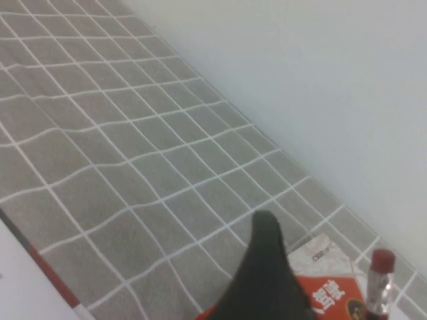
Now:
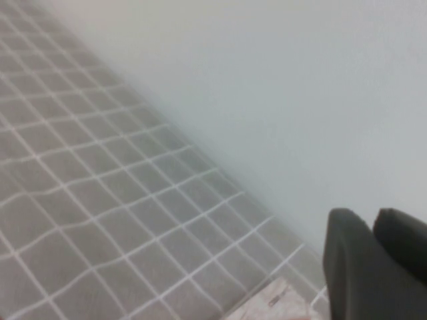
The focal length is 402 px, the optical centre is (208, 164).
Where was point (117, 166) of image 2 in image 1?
[151, 113]
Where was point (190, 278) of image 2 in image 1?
[228, 227]
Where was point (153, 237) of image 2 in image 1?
[190, 184]
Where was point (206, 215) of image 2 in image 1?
[243, 168]
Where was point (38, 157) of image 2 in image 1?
[70, 96]
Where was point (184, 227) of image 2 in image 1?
[221, 178]
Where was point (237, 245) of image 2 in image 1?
[275, 200]
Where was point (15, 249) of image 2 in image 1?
[49, 182]
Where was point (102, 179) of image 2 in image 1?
[136, 123]
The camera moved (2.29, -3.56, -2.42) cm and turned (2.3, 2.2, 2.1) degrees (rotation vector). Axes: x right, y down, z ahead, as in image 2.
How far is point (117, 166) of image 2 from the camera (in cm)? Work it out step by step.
In image 1: (151, 113)
Lens distortion: small
Corrected for the turn = (151, 113) rotated by (-2.3, -2.2, -2.1) degrees = (134, 131)
Disparity in y = 131 - 166 = -35 px
Pixels from centre = 131 - 164 = -33 px
Depth = (focal length · move down - pixels from centre · move ahead) / disparity = (402 · (-3.56) - (-33) · (-2.42)) / (-35) = (-1431.12 - 79.86) / (-35) = -1510.98 / (-35) = 43.2 cm
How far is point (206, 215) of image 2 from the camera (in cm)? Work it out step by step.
In image 1: (243, 168)
Lens distortion: small
Corrected for the turn = (243, 168) rotated by (-2.3, -2.2, -2.1) degrees = (228, 183)
Disparity in y = 183 - 215 = -32 px
Pixels from centre = 183 - 164 = 19 px
Depth = (focal length · move down - pixels from centre · move ahead) / disparity = (402 · (-3.56) - 19 · (-2.42)) / (-32) = (-1431.12 - (-45.98)) / (-32) = -1385.14 / (-32) = 43.3 cm
